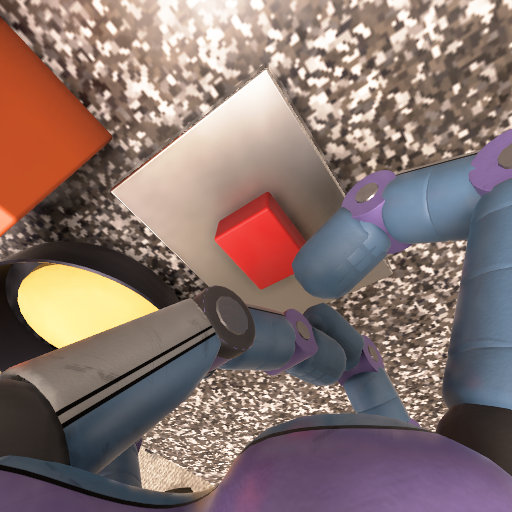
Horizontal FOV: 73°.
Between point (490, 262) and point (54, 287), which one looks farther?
point (54, 287)

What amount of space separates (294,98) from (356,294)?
6.31 inches

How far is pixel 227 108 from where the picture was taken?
0.593 feet

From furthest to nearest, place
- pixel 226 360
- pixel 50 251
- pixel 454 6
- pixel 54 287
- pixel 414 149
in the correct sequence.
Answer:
pixel 54 287, pixel 50 251, pixel 414 149, pixel 454 6, pixel 226 360

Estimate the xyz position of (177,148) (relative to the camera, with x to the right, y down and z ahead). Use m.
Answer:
(-0.045, -0.061, 0.195)

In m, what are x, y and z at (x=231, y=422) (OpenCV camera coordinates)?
(-0.030, 0.202, 0.416)

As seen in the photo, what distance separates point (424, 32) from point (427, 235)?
13.6cm

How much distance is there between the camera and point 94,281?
0.881ft

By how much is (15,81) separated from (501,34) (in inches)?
9.38

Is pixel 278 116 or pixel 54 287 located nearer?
pixel 278 116

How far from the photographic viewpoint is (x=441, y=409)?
1.236ft

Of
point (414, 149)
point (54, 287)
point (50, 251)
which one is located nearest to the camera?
point (414, 149)

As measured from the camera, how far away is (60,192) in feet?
0.78

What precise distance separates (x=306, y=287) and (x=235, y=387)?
0.955 ft

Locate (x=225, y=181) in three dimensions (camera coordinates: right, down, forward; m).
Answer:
(-0.018, -0.045, 0.206)

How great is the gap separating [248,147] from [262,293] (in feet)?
0.37

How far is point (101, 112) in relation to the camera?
0.665 feet

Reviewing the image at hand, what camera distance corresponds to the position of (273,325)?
0.12 m

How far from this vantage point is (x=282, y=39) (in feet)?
0.58

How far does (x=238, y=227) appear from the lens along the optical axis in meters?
0.20

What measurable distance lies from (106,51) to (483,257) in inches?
7.99

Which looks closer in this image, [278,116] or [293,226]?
[278,116]

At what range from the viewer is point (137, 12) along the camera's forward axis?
0.565 ft
